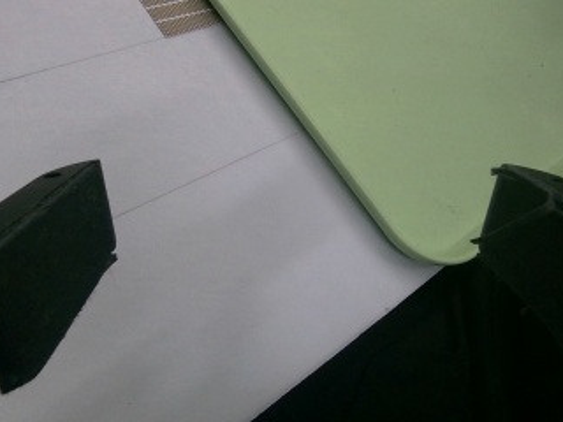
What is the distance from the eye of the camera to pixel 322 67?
9.59 inches

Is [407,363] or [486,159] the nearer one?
[407,363]

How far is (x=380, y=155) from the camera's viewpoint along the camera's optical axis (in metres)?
0.226

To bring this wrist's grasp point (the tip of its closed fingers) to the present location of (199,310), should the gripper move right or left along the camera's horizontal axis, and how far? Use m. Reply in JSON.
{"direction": "left", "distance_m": 0.037}

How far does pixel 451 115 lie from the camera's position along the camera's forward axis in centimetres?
25.6

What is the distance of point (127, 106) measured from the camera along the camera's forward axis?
0.648 feet

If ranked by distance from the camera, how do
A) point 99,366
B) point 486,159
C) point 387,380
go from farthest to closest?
1. point 486,159
2. point 387,380
3. point 99,366

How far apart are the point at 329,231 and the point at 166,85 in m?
0.120

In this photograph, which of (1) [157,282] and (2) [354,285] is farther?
(2) [354,285]

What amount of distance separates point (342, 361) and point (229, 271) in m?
0.065

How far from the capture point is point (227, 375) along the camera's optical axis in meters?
0.157

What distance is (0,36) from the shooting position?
0.194 metres

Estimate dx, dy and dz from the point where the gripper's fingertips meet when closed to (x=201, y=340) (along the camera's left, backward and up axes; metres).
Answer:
(0.036, -0.052, -0.059)

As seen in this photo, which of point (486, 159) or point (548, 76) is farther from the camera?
point (548, 76)

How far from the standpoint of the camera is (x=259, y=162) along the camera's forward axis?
0.205 meters

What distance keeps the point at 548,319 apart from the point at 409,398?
12.4 cm

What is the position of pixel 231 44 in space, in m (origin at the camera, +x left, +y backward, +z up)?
(0.031, -0.236, 0.103)

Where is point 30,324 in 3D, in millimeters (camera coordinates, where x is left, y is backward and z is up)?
(43, -64, -19)

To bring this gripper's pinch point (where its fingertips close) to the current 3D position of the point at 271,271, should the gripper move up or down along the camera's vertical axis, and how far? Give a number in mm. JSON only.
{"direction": "down", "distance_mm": 33}

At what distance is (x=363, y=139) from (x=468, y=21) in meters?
0.167

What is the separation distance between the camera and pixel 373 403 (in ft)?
0.562

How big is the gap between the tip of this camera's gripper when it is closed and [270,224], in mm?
85

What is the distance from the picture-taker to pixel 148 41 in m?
0.219

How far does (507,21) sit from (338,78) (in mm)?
184

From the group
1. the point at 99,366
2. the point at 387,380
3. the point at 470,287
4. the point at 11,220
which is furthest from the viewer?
the point at 470,287

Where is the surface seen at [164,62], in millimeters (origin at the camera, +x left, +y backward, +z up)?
(67, -216, 85)

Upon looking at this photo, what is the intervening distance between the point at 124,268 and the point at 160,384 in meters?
0.050
